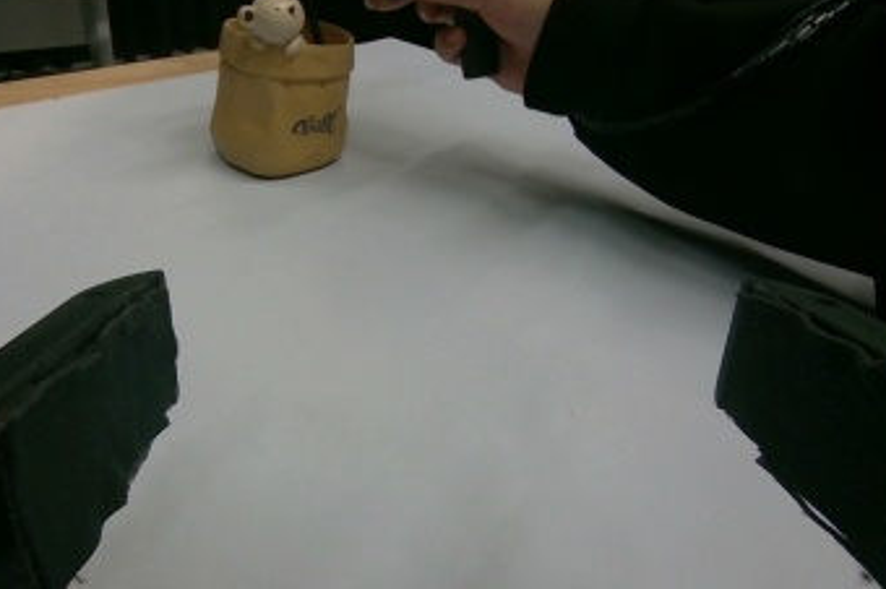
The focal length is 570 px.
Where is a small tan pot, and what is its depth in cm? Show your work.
Pixel: (280, 108)
Endpoints: (217, 93), (344, 104)
Size in pixels = √((344 − 217)² + (104 − 93)²) = 127 px
Real size ≈ 7.3 cm
Depth = focal length × real size ÷ size in pixels = 570 × 7.3 ÷ 127 = 32.8 cm
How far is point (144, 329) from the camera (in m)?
0.081
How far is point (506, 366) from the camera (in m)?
0.236
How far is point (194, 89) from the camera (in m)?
0.434
